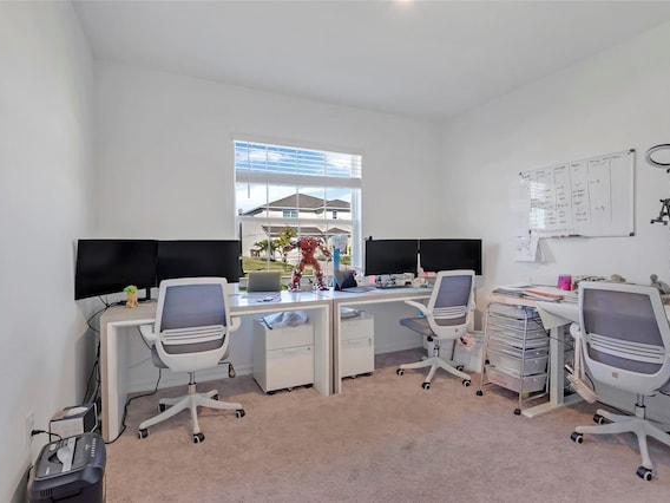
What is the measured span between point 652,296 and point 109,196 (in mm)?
3766

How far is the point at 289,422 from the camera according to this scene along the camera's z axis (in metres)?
2.56

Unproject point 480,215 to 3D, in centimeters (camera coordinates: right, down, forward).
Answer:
(159, -39, 394)

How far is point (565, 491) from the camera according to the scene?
1.79 m

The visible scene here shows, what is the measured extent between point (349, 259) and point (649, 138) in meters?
2.79

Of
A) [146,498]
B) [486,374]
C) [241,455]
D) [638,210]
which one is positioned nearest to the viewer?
[146,498]

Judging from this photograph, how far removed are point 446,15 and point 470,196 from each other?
2.09 m

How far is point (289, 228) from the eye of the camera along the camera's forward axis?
3820 millimetres

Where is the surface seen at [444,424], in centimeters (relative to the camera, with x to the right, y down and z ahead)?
(75, 118, 248)

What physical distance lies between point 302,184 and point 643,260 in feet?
9.73

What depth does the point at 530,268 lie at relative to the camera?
3391mm

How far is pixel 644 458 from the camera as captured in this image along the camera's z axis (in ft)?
6.31

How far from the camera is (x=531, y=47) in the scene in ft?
9.01

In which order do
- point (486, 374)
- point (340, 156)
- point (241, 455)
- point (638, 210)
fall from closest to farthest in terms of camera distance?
point (241, 455)
point (638, 210)
point (486, 374)
point (340, 156)

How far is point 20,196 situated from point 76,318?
1.11 meters

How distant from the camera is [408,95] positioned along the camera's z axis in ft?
12.0

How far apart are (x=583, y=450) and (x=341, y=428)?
1.47 meters

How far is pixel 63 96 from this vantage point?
2201mm

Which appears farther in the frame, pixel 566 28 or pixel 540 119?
pixel 540 119

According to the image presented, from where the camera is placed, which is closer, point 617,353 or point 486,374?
point 617,353

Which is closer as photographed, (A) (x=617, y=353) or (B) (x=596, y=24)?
(A) (x=617, y=353)

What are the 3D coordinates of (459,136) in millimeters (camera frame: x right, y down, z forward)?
(1453, -1340, 4227)

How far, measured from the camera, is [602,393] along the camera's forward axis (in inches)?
110
